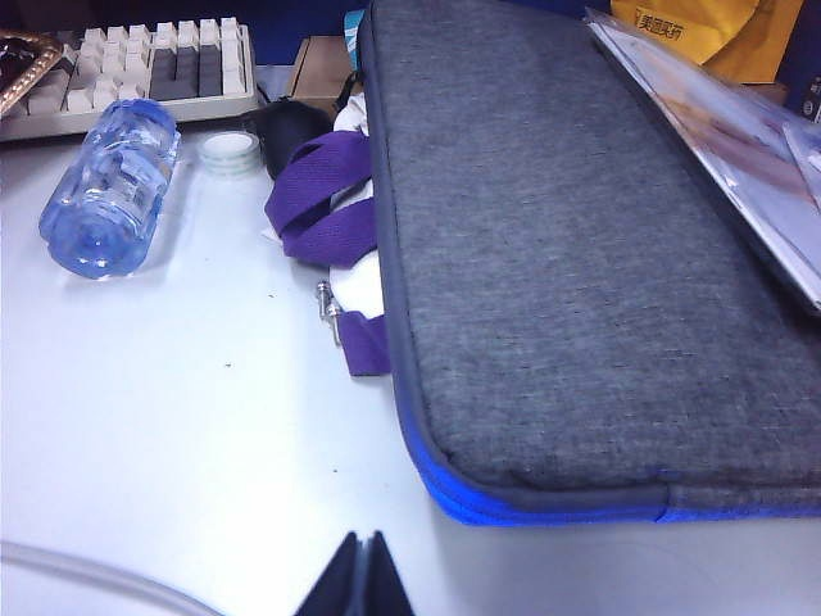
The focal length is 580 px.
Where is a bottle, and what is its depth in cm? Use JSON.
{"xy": [113, 188], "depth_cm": 33.0}
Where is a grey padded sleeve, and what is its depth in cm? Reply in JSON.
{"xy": [577, 245], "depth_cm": 25.3}
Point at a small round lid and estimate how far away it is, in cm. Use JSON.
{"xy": [232, 152], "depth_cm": 44.2}
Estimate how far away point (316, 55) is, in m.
0.577
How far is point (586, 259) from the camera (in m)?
0.246
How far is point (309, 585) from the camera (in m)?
0.209
